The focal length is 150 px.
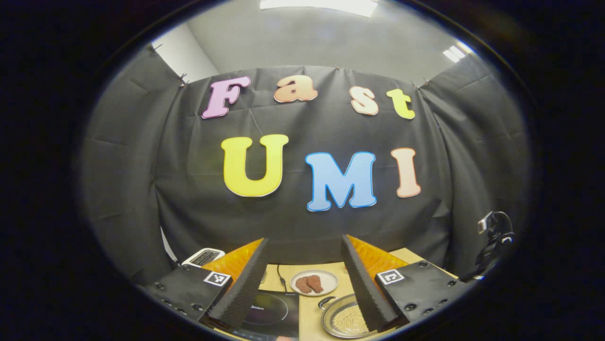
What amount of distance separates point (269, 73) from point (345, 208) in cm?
114.5

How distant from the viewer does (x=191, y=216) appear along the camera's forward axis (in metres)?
0.647

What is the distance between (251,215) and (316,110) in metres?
0.729

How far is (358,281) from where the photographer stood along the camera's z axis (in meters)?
0.069

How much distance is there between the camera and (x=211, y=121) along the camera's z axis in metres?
0.754

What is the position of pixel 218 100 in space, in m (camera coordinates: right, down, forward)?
(-0.555, -0.545, 0.793)

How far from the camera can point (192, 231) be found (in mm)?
646

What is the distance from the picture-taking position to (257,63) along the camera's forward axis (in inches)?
75.55

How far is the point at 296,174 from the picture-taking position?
2.364 feet

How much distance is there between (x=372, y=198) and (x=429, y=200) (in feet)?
1.527

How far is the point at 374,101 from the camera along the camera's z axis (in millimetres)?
833

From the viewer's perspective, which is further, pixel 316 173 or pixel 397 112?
pixel 397 112

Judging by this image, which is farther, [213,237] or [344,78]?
[344,78]

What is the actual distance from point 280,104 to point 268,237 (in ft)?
2.722

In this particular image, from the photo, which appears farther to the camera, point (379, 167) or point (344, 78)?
point (344, 78)

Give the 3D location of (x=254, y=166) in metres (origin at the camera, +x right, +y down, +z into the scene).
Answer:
(-0.231, -0.031, 0.718)

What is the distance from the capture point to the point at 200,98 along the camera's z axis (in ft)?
2.556

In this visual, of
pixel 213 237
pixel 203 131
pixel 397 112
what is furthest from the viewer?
pixel 397 112

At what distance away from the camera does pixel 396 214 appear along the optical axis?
699 millimetres

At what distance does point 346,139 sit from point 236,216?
0.726 m

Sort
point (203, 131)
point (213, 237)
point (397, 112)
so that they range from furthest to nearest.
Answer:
point (397, 112) → point (203, 131) → point (213, 237)

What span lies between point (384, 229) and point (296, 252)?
0.501 m

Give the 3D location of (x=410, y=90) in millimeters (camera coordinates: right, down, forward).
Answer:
(981, -837, 896)
